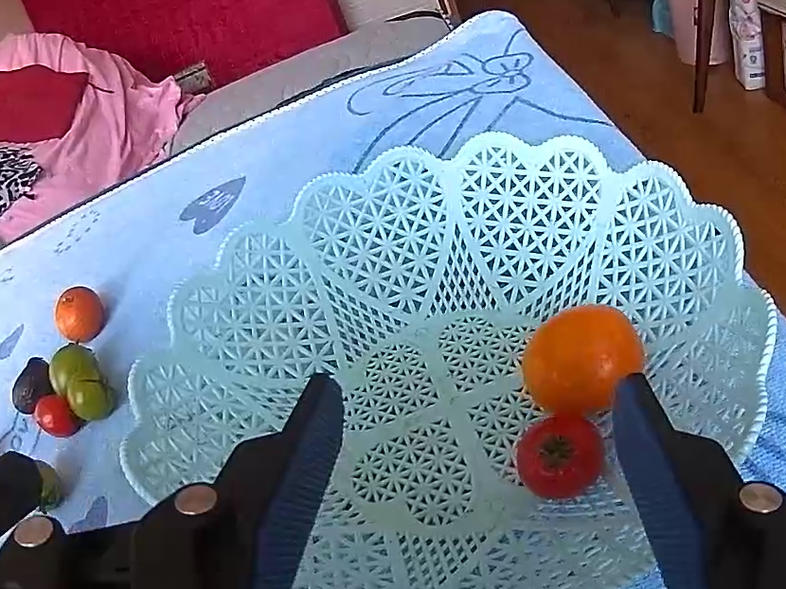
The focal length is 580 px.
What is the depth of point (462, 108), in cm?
41.4
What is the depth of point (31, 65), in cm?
161.0
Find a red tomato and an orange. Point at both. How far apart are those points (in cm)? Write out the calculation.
Red tomato: pixel (561, 455), depth ≈ 16.4 cm
Orange: pixel (581, 352), depth ≈ 18.5 cm
Offset in the image plane ≈ 2.9 cm
Depth offset = 18.5 - 16.4 = 2.1 cm
Straight-line distance = √(offset in the image plane² + depth offset²) = √(2.9² + 2.1²) = 3.6 cm
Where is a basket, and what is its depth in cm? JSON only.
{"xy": [408, 279], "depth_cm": 26.8}
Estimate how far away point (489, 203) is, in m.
0.27
